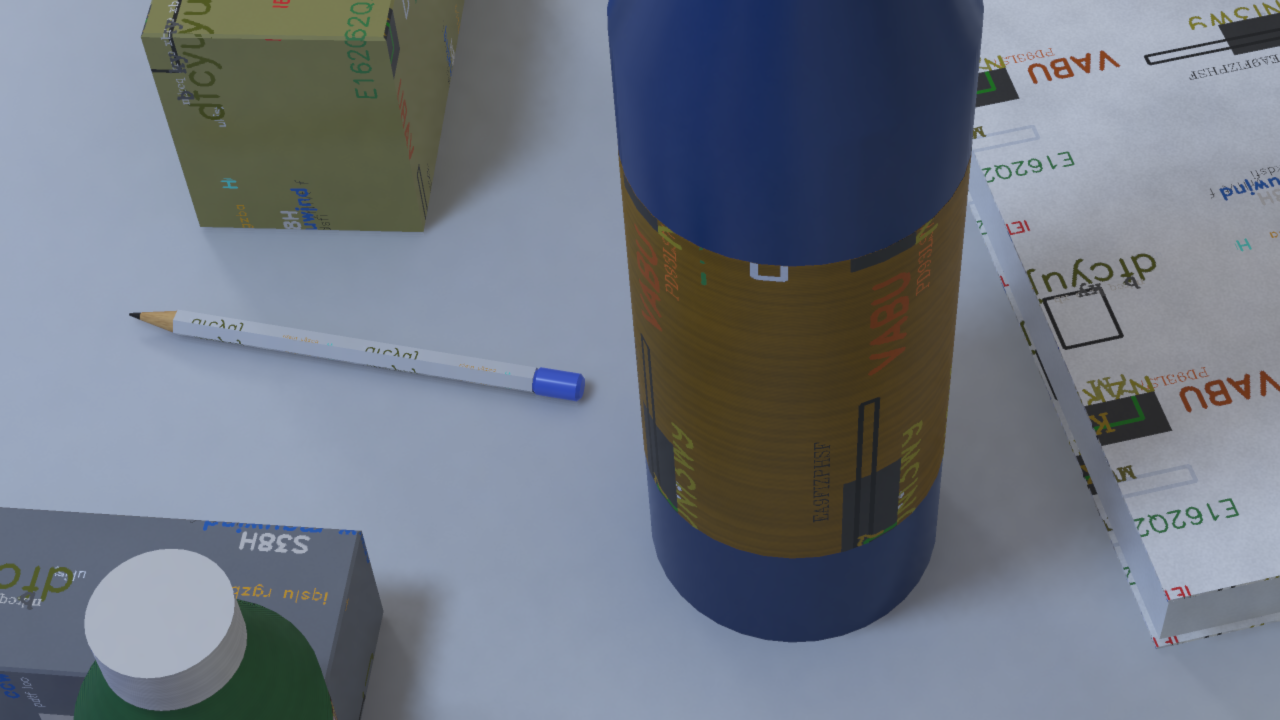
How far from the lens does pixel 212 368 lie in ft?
2.121

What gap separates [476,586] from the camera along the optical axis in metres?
0.597

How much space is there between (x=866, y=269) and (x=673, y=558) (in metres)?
0.139

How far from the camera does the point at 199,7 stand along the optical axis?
62.1cm

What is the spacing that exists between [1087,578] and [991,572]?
0.97 inches

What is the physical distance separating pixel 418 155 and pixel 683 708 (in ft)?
0.619

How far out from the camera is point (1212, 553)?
1.849 ft

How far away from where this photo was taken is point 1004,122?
0.656 meters

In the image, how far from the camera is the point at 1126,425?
58.9 centimetres

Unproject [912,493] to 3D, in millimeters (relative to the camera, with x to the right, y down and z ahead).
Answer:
(66, 32, 549)

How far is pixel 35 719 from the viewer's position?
562 mm

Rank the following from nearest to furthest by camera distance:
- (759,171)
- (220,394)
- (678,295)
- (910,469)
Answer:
(759,171)
(678,295)
(910,469)
(220,394)

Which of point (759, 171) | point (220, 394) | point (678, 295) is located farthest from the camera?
point (220, 394)

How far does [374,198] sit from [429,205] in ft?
0.076

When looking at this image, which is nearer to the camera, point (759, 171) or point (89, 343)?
point (759, 171)

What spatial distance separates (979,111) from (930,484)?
0.147 m

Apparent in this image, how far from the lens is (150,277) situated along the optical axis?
669mm

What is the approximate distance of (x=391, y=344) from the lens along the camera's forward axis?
0.639 meters

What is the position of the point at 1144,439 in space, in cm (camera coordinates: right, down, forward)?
(13.0, 2.1, 58.6)

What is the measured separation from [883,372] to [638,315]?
58 mm

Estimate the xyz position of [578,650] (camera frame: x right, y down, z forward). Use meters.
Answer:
(-0.016, 0.075, 0.583)

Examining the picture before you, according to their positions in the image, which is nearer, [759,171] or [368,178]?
[759,171]

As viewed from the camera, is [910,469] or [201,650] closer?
[201,650]
